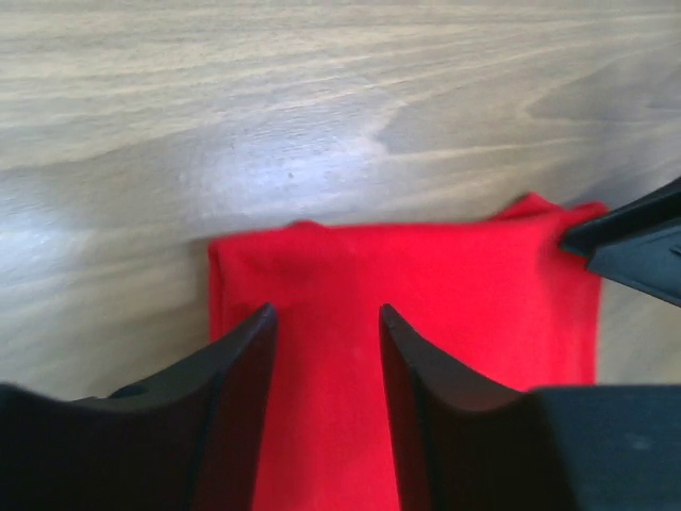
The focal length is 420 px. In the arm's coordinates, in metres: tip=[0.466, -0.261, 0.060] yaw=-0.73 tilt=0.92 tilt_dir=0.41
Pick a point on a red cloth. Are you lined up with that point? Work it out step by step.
Red cloth: pixel (491, 290)
Going straight down, the gripper lands at: (294, 301)
Offset right in the image ≈ 0.112 m
Offset up in the image ≈ -0.003 m
Image right, in the arm's axes = (cos(yaw), sin(yaw)) = (cos(-0.73), sin(-0.73)) = (0.745, -0.667)
Image up, in the arm's axes = (-sin(yaw), cos(yaw)) = (0.667, 0.745)
Move = offset right × image right + offset up × image up = 0.112 × (0.745, -0.667) + (-0.003) × (0.667, 0.745) = (0.081, -0.077) m
Target = tip + move = (0.466, -0.261) + (0.081, -0.077) = (0.547, -0.338) m
Length of the move = √(0.081² + (-0.077)²) = 0.112 m
Lined up (within 0.02 m)? 0.112 ≥ 0.02, so no
